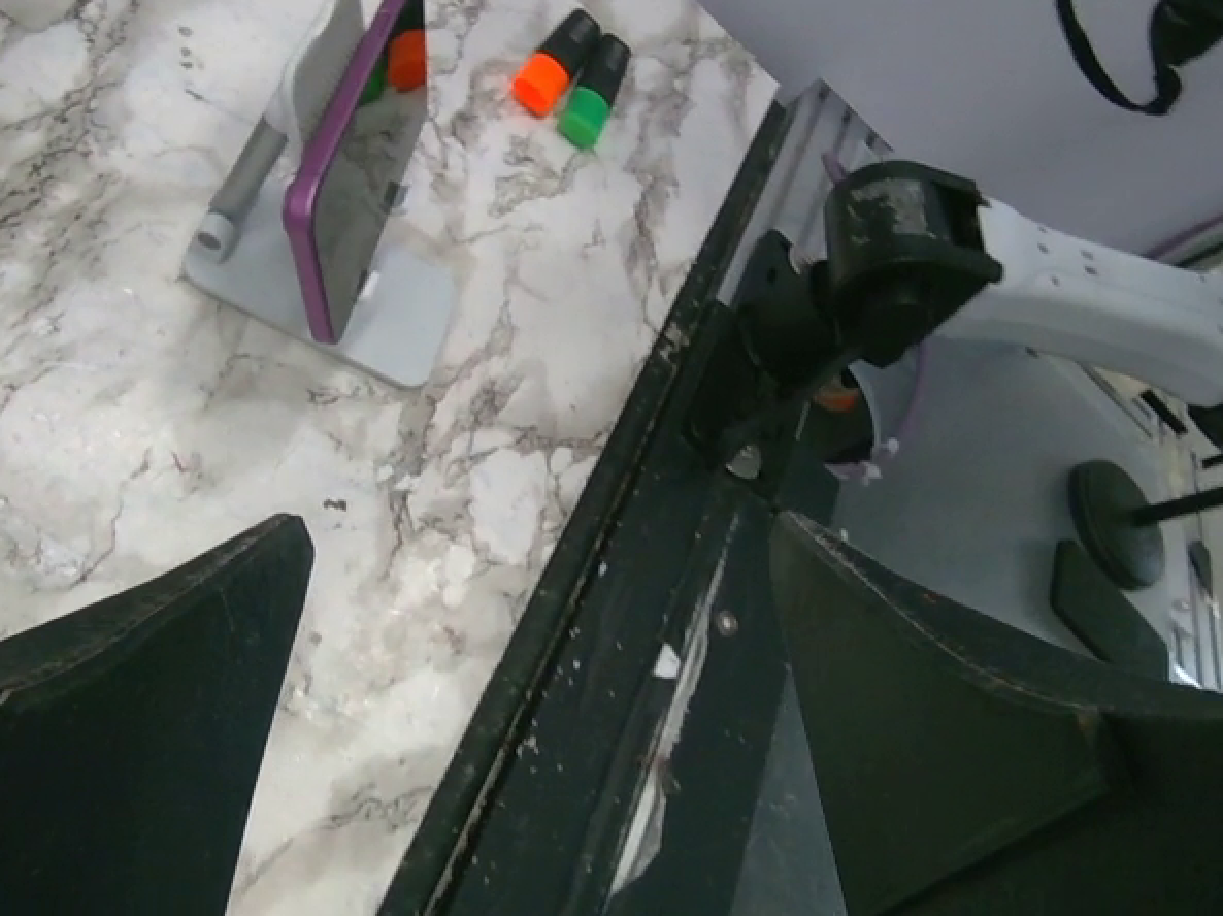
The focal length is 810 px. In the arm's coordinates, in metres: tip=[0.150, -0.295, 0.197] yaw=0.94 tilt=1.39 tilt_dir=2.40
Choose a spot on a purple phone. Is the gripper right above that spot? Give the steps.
Purple phone: at (359, 147)
Where the gripper would land: (288, 688)
Error right in the picture ≈ -0.027 m, after correcting for the viewing angle (in raw pixels, the point is right of the landing spot)
Error up in the picture ≈ 0.161 m
Picture right, in the arm's axes = (cos(yaw), sin(yaw)) = (cos(0.94), sin(0.94)) = (0.590, 0.808)
Picture up, in the arm's axes = (-sin(yaw), cos(yaw)) = (-0.808, 0.590)
Move = error right × picture right + error up × picture up = -0.027 × (0.590, 0.808) + 0.161 × (-0.808, 0.590) = (-0.146, 0.073) m
Target = tip + move = (0.150, -0.295) + (-0.146, 0.073) = (0.004, -0.222) m
Length of the move = √((-0.146)² + 0.073²) = 0.163 m
Lined up (within 0.02 m)? 0.163 ≥ 0.02, so no
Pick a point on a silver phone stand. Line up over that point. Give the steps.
Silver phone stand: at (236, 256)
Where the gripper would land: (288, 688)
Error right in the picture ≈ -0.052 m
Error up in the picture ≈ 0.166 m
Picture right, in the arm's axes = (cos(yaw), sin(yaw)) = (cos(0.94), sin(0.94)) = (0.590, 0.808)
Picture up, in the arm's axes = (-sin(yaw), cos(yaw)) = (-0.808, 0.590)
Move = error right × picture right + error up × picture up = -0.052 × (0.590, 0.808) + 0.166 × (-0.808, 0.590) = (-0.165, 0.056) m
Target = tip + move = (0.150, -0.295) + (-0.165, 0.056) = (-0.015, -0.239) m
Length of the move = √((-0.165)² + 0.056²) = 0.174 m
Lined up before the move (within 0.02 m)? 0.174 ≥ 0.02, so no
